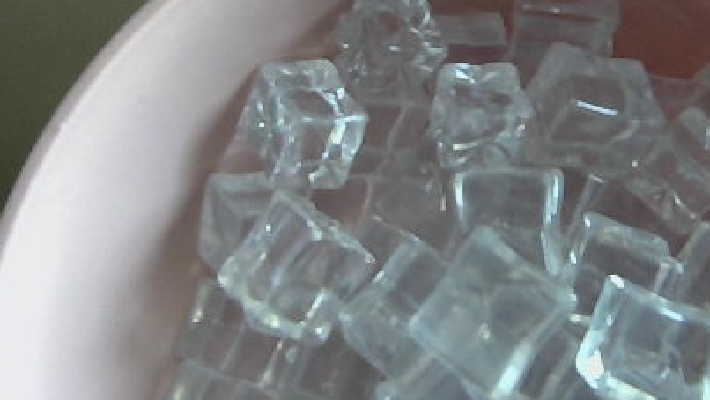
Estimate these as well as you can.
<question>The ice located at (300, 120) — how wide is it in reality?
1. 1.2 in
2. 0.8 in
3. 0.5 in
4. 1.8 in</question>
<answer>1.</answer>
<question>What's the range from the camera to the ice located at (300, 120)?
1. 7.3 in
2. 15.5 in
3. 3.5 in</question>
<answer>1.</answer>
